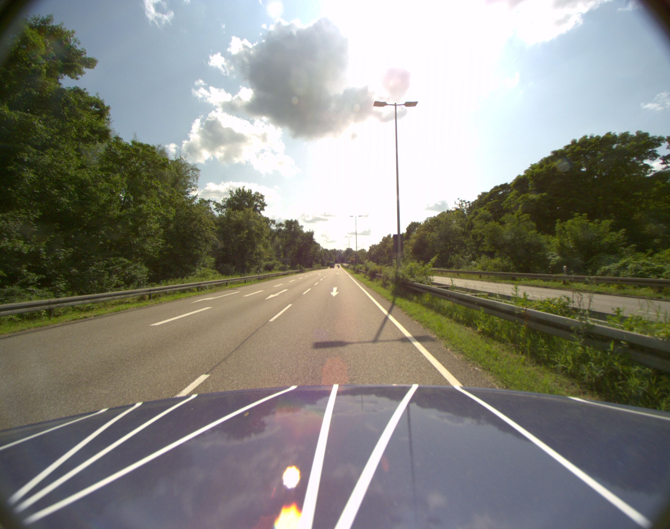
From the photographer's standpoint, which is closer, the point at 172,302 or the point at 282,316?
the point at 282,316

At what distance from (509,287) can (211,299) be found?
61.6 ft

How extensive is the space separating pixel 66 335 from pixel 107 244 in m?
12.2

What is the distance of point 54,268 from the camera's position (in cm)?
1067

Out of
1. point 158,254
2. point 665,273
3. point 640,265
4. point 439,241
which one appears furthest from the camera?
point 439,241

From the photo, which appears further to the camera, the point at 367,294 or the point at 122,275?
the point at 122,275

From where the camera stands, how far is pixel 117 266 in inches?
585

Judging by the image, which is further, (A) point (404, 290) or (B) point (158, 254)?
(B) point (158, 254)

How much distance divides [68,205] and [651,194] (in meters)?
50.0

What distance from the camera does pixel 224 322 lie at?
7.40 meters

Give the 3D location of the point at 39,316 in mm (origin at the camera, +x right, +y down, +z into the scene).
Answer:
(-9907, 1641, 7842)

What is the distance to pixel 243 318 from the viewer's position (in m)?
7.95

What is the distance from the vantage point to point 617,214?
2627 centimetres

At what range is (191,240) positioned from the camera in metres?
20.1

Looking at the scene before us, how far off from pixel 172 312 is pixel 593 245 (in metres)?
27.0

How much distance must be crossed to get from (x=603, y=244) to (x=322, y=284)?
20.4m

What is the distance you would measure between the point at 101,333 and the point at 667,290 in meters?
20.8

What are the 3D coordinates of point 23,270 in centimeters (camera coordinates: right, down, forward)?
(-1312, 12, 987)

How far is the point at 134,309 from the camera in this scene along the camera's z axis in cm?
1033

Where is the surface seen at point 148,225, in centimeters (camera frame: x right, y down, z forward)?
(-1155, -256, 1443)

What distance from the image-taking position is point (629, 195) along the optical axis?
82.2ft

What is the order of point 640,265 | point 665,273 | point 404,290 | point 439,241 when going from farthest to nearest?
1. point 439,241
2. point 640,265
3. point 665,273
4. point 404,290

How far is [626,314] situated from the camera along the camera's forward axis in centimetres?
717
